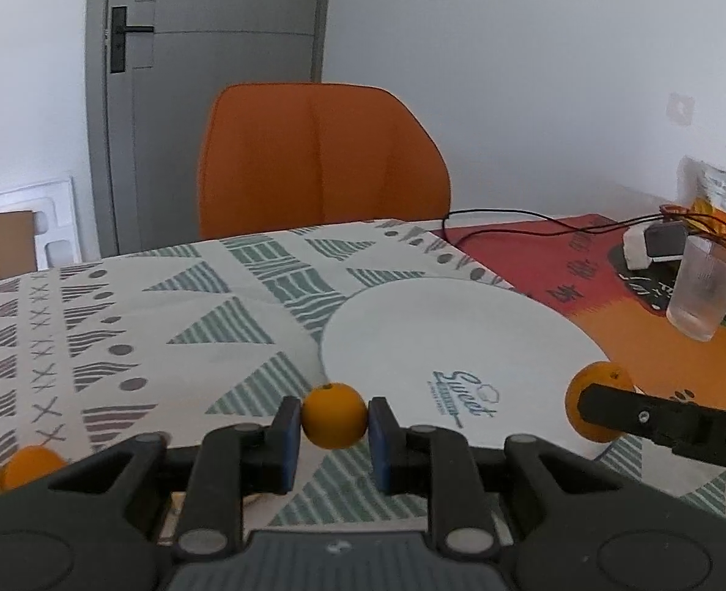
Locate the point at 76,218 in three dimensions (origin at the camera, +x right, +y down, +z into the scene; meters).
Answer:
(-1.008, -0.274, 1.362)

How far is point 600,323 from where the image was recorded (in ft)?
1.412

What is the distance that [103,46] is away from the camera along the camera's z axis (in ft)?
3.795

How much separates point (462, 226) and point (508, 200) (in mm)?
492

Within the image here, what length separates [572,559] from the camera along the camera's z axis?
0.052 m

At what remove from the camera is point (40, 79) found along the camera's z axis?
1.089 metres

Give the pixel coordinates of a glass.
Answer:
[705,290]

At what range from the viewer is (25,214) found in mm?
1216

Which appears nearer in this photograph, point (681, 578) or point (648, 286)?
point (681, 578)

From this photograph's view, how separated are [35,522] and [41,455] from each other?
0.551 ft

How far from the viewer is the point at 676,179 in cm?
66.8

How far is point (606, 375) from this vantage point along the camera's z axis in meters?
0.201

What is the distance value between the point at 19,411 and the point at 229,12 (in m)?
1.568

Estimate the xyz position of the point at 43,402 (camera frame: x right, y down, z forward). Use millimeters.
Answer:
(-204, 68, 234)

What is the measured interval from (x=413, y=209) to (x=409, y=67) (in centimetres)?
64.4

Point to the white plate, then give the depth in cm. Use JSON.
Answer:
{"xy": [465, 338], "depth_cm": 34.9}

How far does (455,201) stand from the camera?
119.4cm

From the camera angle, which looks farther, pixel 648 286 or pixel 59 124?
pixel 59 124

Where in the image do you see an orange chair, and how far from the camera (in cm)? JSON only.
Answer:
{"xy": [318, 160], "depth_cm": 79.1}

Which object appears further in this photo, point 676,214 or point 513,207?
point 513,207
